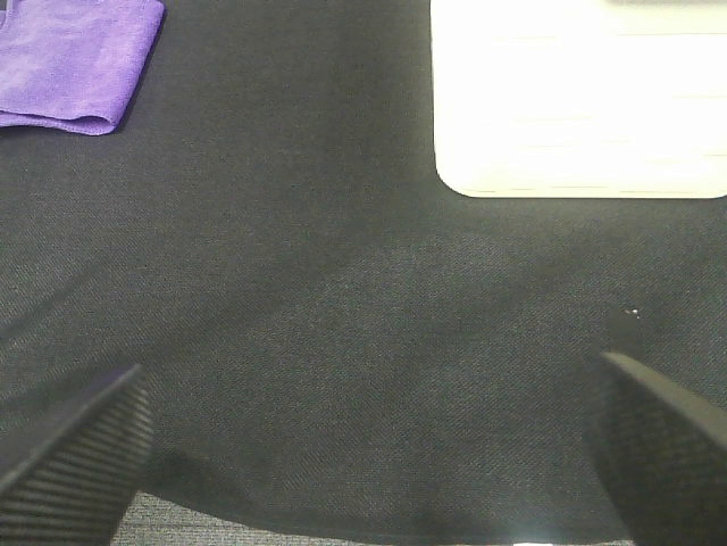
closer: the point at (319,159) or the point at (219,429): the point at (219,429)
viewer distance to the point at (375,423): 13 in
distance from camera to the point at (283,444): 13 in
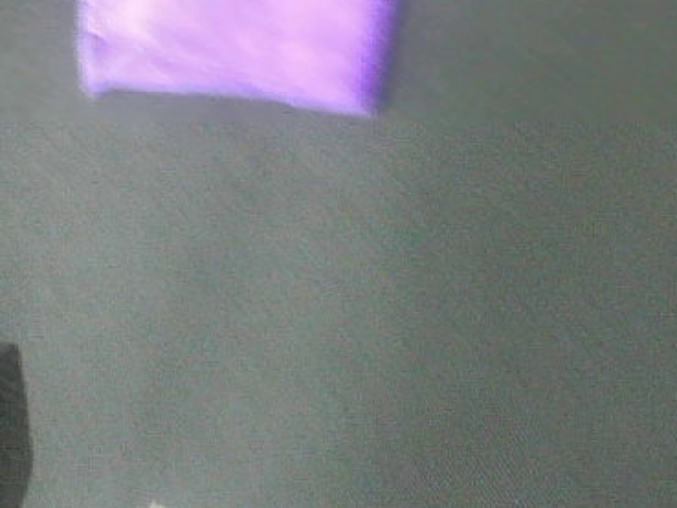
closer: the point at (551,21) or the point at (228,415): the point at (551,21)
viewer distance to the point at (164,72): 16 in
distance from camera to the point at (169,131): 16 in
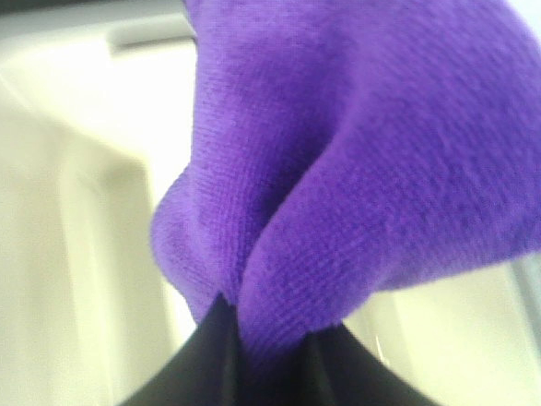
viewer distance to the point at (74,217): 15 in
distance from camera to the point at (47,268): 14 in
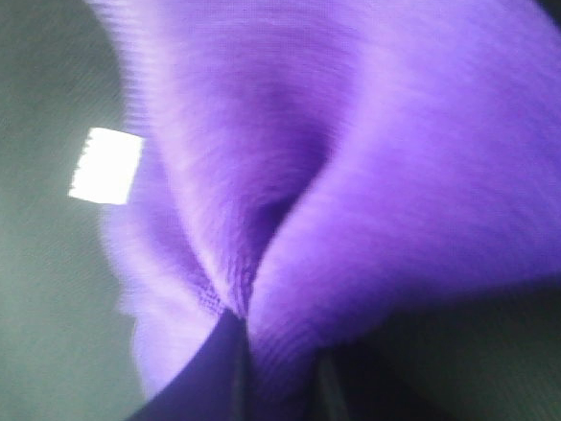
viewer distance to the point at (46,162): 8 in
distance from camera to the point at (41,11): 7 in
